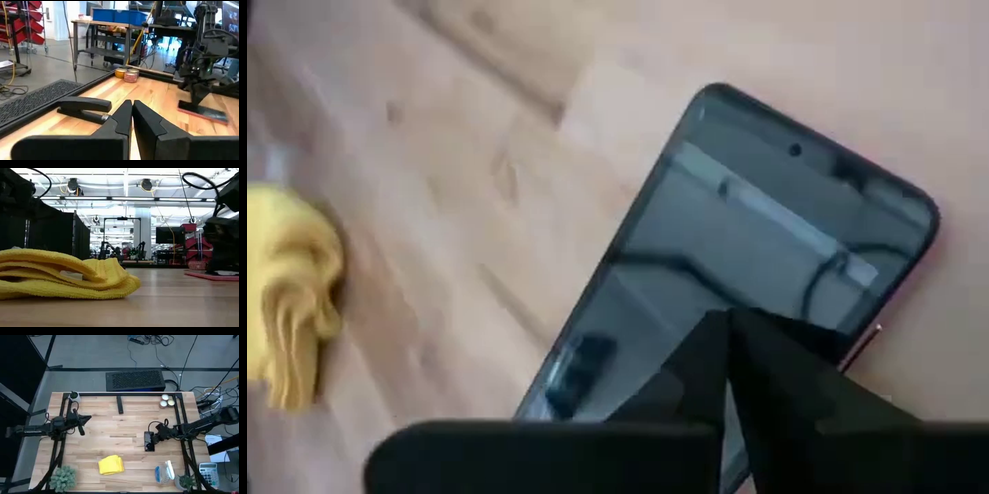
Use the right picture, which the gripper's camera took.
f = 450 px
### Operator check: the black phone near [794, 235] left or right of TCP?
right

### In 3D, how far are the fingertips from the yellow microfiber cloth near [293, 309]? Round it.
27 centimeters

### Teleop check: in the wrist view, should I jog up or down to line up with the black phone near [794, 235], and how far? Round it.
2 centimeters up

